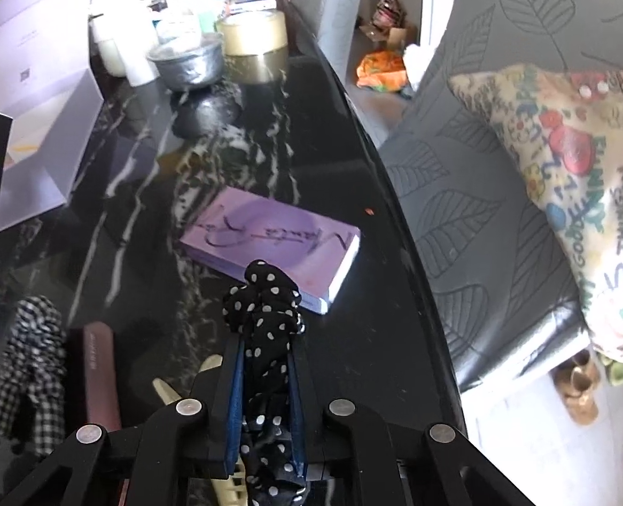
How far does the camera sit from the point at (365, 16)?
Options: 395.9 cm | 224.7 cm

224.7 cm

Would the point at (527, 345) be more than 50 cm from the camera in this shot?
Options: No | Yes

No

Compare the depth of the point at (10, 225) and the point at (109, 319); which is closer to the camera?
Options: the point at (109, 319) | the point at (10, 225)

the point at (109, 319)

